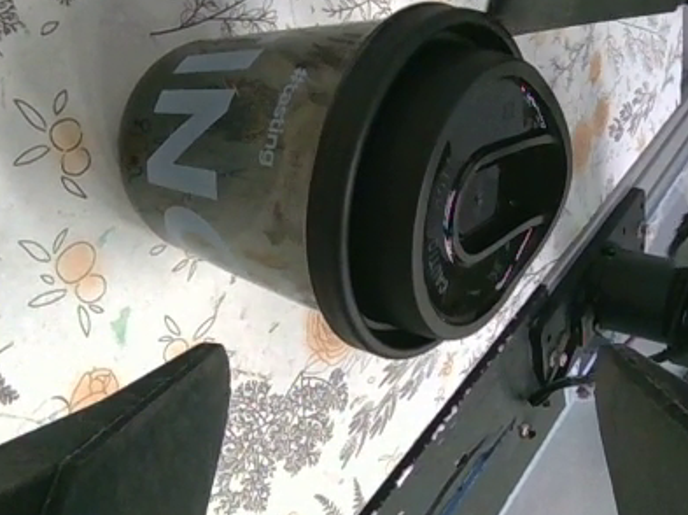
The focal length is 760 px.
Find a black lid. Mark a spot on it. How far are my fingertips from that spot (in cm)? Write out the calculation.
Where the fingertips would meet: at (414, 350), depth ≈ 14.9 cm
Black lid: at (456, 193), depth ≈ 17.1 cm
Forward = object depth − fingertip depth = 17.1 − 14.9 = 2.2 cm
Right of the fingertips ≈ 0.9 cm
Down from the fingertips ≈ -3.3 cm
Distance = √(forward² + right² + down²) = √(2.2² + 0.9² + (-3.3)²) = 4.1 cm
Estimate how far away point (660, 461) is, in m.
0.110
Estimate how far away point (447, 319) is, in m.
0.183
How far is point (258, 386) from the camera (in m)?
0.294
